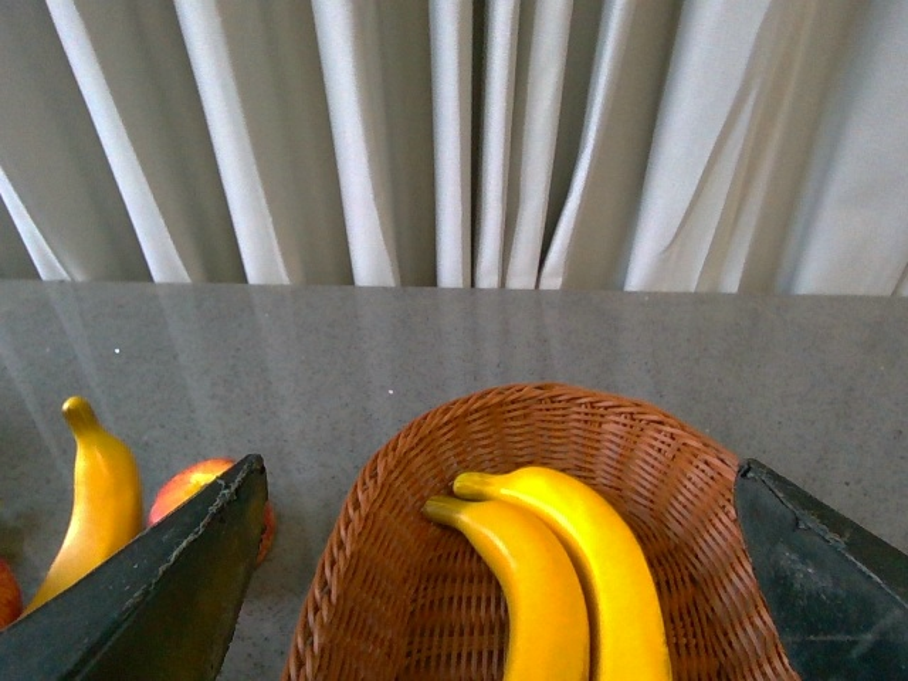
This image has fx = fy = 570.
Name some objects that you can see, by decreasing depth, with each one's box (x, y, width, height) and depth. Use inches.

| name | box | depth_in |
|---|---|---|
| white curtain | [0, 0, 908, 295] | 22.1 |
| brown wicker basket | [284, 384, 513, 297] | 12.1 |
| yellow banana | [24, 396, 119, 218] | 11.2 |
| yellow banana | [423, 497, 166, 184] | 10.9 |
| yellow banana | [454, 467, 217, 214] | 10.7 |

